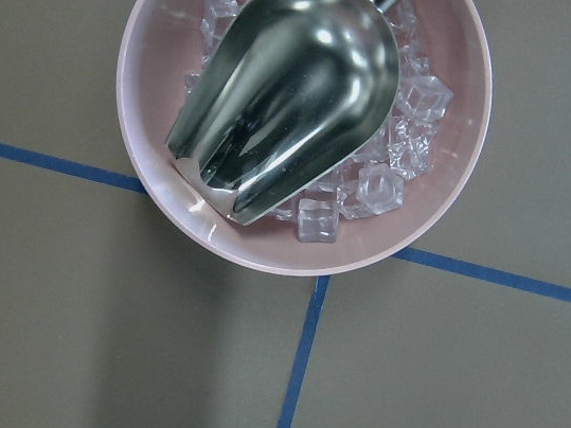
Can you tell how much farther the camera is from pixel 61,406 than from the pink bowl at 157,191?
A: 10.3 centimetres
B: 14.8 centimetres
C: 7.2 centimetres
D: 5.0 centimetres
A
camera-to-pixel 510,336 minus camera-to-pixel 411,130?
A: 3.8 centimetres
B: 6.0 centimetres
B
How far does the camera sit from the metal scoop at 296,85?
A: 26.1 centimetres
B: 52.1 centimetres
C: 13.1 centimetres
A
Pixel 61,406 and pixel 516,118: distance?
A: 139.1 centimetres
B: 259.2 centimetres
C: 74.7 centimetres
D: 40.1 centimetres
D
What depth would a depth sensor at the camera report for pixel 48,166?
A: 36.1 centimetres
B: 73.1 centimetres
A
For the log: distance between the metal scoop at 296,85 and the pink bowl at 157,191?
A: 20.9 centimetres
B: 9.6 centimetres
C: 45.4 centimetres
B
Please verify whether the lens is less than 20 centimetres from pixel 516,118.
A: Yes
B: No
B
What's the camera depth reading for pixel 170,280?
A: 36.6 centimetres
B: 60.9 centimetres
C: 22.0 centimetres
A
